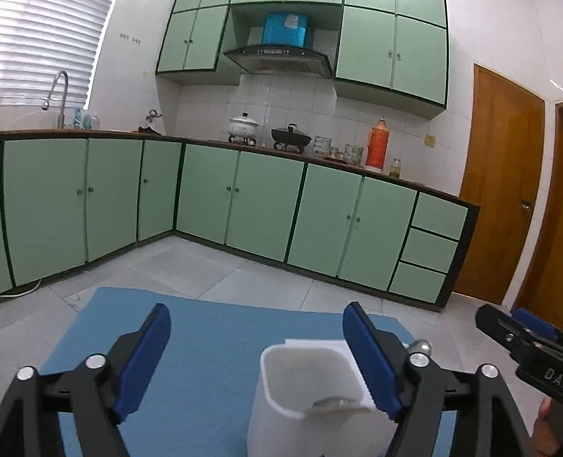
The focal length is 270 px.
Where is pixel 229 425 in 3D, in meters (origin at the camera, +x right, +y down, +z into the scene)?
(-0.048, 0.197, 0.214)

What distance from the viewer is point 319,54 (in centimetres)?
151.8

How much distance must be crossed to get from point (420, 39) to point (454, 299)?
6.460 feet

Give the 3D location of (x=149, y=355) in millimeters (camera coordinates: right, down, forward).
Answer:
(-45, 45, 79)

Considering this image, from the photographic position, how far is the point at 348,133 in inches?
78.52

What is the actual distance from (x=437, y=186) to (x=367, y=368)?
219.7 cm

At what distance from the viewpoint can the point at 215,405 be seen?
0.773 ft

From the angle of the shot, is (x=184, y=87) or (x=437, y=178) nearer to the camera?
(x=437, y=178)

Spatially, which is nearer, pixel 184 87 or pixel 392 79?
pixel 392 79

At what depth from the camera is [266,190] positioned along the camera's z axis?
5.728 feet

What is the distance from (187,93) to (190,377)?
103.91 inches

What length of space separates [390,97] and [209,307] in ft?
5.875

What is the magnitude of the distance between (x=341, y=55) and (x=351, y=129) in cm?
62.6

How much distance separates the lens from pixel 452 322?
1487 mm

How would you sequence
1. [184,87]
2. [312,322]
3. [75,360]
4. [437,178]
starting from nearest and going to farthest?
[75,360], [312,322], [437,178], [184,87]

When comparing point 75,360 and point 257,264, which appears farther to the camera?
point 257,264

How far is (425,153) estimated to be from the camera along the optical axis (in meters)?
1.856

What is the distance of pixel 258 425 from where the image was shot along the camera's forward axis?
15.6 centimetres

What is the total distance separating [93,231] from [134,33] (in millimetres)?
1608

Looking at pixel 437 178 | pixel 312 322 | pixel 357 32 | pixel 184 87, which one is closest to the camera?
pixel 312 322

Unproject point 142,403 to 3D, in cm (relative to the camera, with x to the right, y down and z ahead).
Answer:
(-13.8, 18.0, 20.7)

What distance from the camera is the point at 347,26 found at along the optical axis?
4.662 ft

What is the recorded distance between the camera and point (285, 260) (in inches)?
71.49
